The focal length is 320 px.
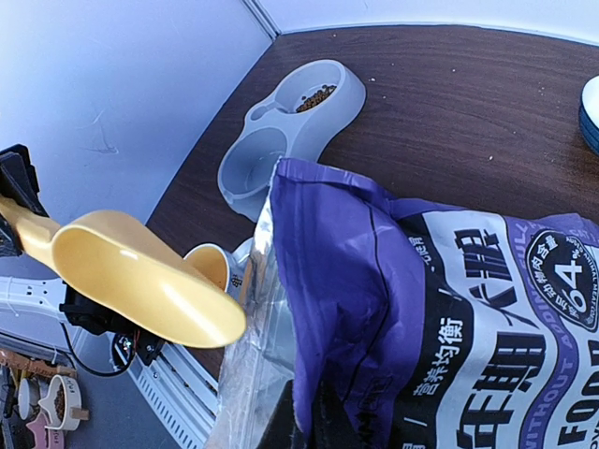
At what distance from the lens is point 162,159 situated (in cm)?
68.4

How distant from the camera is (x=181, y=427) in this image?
1.227 ft

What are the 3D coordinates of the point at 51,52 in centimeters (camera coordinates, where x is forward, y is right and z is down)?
(41.6, -49.0, -32.8)

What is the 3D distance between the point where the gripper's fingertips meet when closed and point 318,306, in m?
0.029

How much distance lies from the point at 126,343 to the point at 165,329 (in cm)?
46.8

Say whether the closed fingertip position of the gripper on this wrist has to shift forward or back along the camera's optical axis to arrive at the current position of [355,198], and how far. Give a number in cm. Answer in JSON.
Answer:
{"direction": "forward", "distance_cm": 4.2}

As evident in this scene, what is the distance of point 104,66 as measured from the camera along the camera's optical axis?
512 mm

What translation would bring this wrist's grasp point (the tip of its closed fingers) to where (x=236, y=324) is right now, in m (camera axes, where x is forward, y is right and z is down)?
(0.049, -0.033, -0.007)

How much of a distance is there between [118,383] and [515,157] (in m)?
0.733

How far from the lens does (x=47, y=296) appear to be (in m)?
0.370

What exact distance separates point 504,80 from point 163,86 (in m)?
0.673

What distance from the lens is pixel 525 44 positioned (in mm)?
374

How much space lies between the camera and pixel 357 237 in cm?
11.8

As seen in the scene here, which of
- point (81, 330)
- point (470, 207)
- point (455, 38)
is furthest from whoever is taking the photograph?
point (81, 330)

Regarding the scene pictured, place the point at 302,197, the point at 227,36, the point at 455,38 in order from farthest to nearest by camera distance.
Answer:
the point at 227,36 → the point at 455,38 → the point at 302,197

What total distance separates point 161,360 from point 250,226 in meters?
0.267

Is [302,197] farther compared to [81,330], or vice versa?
[81,330]

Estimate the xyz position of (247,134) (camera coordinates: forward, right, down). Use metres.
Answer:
(0.501, -0.092, -0.144)

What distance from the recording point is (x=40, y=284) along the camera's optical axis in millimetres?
375

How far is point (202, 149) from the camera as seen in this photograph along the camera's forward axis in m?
0.650

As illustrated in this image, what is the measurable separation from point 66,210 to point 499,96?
811 mm

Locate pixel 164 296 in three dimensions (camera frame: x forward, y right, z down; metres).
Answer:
(0.146, -0.070, 0.037)

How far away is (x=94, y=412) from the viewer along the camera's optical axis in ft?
1.553

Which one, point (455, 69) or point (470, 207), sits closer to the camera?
point (470, 207)

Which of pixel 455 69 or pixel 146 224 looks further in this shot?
pixel 146 224

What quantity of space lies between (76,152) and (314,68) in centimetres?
50.5

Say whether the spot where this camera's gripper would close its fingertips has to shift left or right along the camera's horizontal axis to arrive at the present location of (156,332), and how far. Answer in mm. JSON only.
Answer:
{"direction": "left", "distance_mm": 84}
